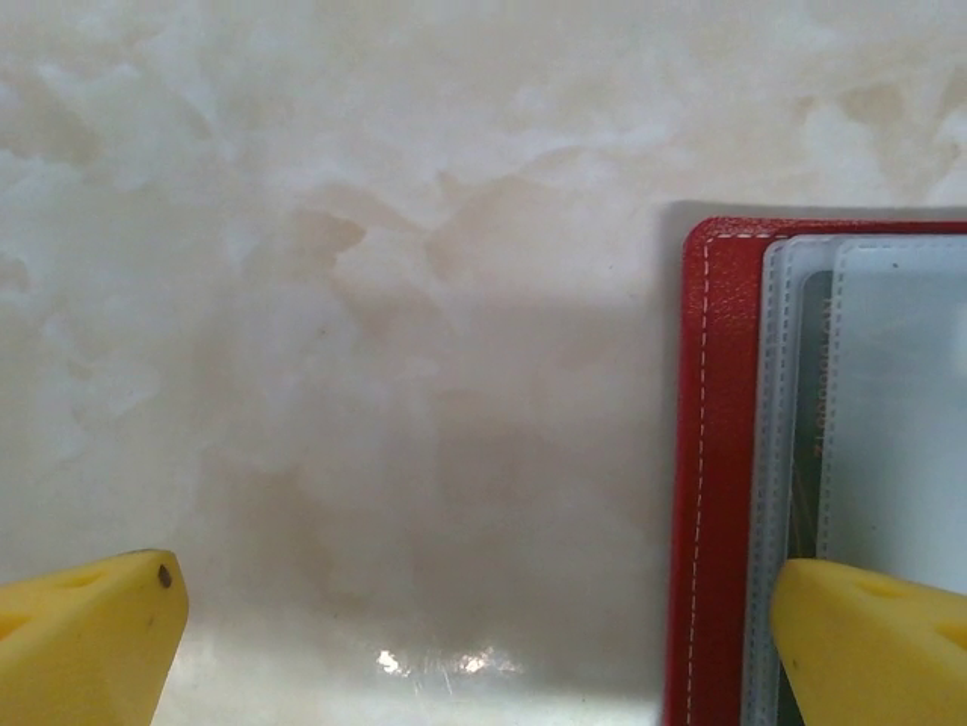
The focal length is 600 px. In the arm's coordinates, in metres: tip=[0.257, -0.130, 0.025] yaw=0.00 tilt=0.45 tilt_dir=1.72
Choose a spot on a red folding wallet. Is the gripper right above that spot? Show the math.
Red folding wallet: pixel (727, 245)
Where the gripper would land: (484, 554)
Offset right in the image: about 0.042 m
Offset up in the image: about 0.056 m
Image right, in the arm's axes = (cos(yaw), sin(yaw)) = (cos(0.00), sin(0.00)) = (1.000, 0.000)
Image up, in the arm's axes = (-sin(yaw), cos(yaw)) = (0.000, 1.000)
Move = offset right * image right + offset up * image up = 0.042 * (1.000, 0.000) + 0.056 * (0.000, 1.000) = (0.042, 0.056) m
Goal = tip + move = (0.257, -0.130) + (0.042, 0.056) = (0.299, -0.074) m
Distance to move = sqrt(0.042^2 + 0.056^2) = 0.070 m
Lined up (within 0.02 m)? 0.070 >= 0.02, so no
